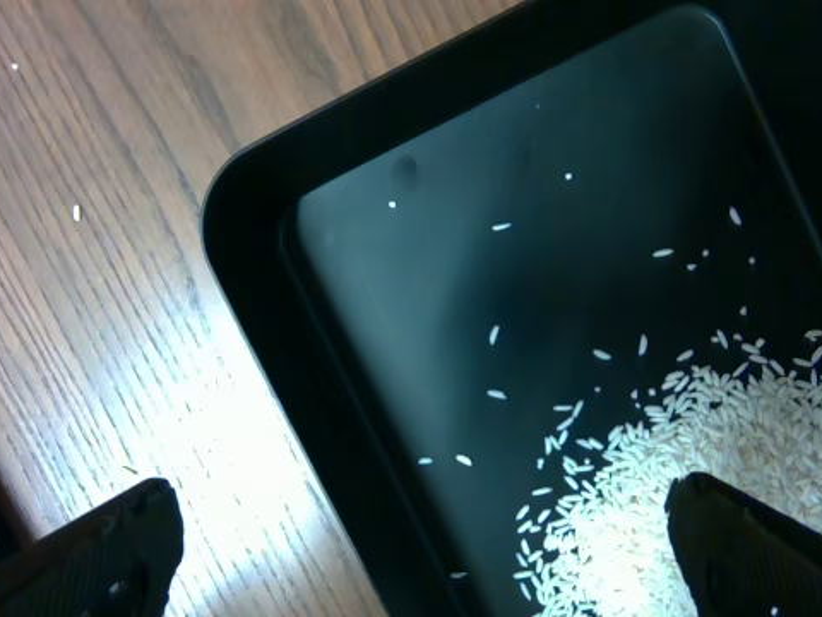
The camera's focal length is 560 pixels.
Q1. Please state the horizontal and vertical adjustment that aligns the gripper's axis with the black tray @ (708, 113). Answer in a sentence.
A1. Lining up the fingers on the black tray means moving them 3.7 in right and 2.0 in up.

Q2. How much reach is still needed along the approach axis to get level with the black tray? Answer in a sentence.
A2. Measured along the approach axis, the fingertips are short of the black tray by 4.8 in.

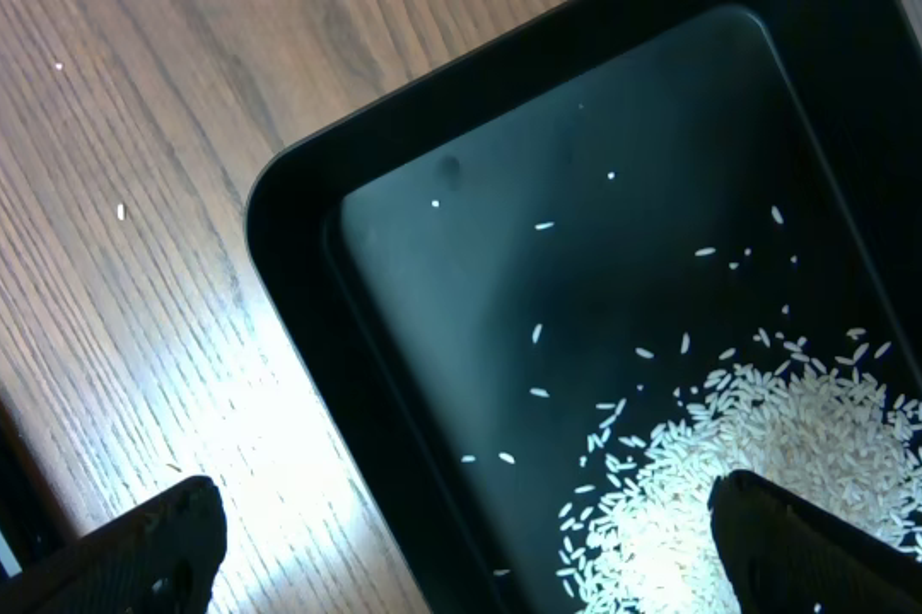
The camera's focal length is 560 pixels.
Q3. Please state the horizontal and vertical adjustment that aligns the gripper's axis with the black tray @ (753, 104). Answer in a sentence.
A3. Lining up the fingers on the black tray means moving them 3.8 in right and 2.1 in up.

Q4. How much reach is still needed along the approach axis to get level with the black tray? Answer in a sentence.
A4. Measured along the approach axis, the fingertips are short of the black tray by 4.8 in.

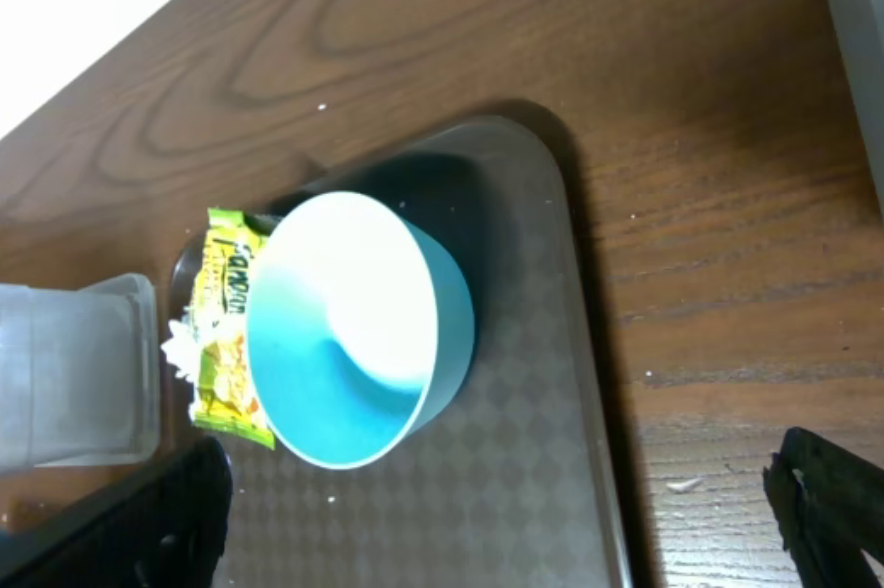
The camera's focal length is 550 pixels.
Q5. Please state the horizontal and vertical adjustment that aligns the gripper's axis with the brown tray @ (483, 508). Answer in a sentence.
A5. Lining up the fingers on the brown tray means moving them 0.2 in left and 5.0 in down.

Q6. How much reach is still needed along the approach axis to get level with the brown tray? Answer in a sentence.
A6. Measured along the approach axis, the fingertips are short of the brown tray by 4.4 in.

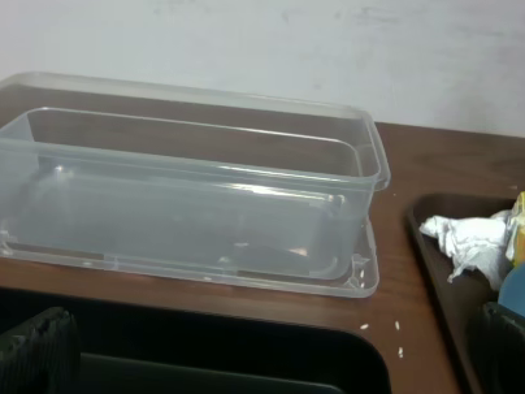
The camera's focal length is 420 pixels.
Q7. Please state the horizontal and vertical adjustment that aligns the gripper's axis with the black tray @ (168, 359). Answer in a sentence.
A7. Lining up the fingers on the black tray @ (168, 359) means moving them 2.5 in left and 5.6 in down.

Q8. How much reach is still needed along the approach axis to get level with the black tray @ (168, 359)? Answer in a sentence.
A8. Measured along the approach axis, the fingertips are short of the black tray @ (168, 359) by 4.5 in.

